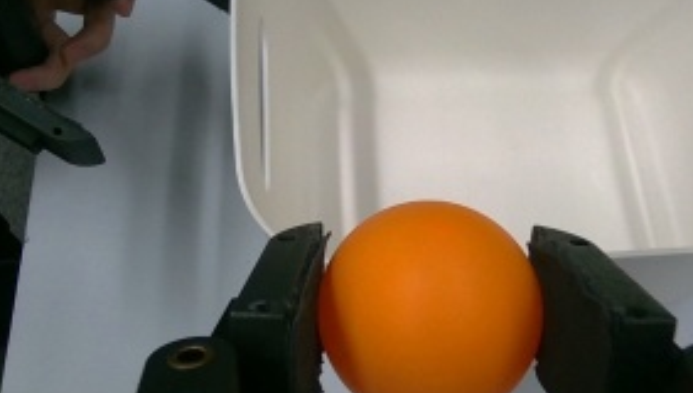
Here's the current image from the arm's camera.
(1) Where along the depth axis is the white bin near (505, 143), counting from the camera? Reply in plain English. If it isn't there, say 'unknown'.
Solution: Relative to the camera, the white bin near (505, 143) sits at a depth of 343 mm.
(2) Estimate the camera's range to the point at (681, 222). Reply in plain English.
Solution: The depth of the point at (681, 222) is 313 mm.
